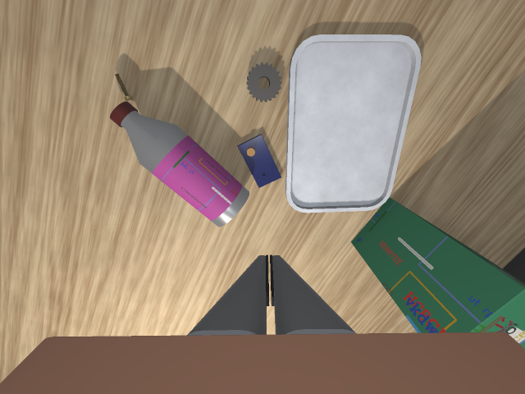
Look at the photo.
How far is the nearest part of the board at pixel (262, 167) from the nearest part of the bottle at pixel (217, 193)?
2 cm

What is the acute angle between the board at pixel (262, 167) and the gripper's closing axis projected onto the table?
66°

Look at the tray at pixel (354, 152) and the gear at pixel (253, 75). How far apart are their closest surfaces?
1 cm

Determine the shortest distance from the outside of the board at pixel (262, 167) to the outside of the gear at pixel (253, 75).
4 cm

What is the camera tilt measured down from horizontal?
67°

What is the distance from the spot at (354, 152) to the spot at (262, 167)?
14 cm

